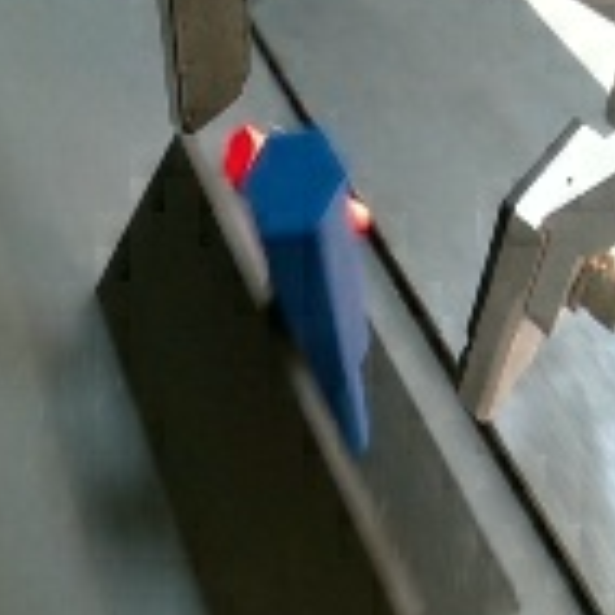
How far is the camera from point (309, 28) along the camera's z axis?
52.0 cm

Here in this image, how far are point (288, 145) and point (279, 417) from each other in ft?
0.15

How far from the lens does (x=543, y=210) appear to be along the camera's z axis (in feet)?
0.45

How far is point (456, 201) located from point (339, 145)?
85 millimetres

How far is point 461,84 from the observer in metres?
0.49

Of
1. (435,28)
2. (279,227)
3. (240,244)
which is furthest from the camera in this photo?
(435,28)

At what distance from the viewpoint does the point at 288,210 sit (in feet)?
0.46

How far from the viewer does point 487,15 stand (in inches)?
20.29

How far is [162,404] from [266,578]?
51mm

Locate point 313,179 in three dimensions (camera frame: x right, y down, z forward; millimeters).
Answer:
(1, -20, 142)

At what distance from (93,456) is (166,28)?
0.09 m

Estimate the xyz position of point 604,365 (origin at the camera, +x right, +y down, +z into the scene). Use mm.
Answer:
(167, 25, 385)

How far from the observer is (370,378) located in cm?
23.5

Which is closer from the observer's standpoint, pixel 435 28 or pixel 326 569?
pixel 326 569

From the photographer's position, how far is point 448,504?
8.42 inches

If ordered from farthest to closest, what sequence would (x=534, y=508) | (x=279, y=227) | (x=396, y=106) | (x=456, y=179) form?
1. (x=396, y=106)
2. (x=456, y=179)
3. (x=534, y=508)
4. (x=279, y=227)

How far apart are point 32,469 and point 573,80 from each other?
1.436 feet

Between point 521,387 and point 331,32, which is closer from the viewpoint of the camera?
point 521,387

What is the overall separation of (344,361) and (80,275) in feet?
0.30

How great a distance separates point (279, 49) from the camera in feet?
1.68

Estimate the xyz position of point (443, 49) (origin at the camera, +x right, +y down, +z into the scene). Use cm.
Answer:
(9.9, -14.0, 50.2)

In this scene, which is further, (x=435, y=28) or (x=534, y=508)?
(x=435, y=28)

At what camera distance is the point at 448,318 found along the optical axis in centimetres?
40.2
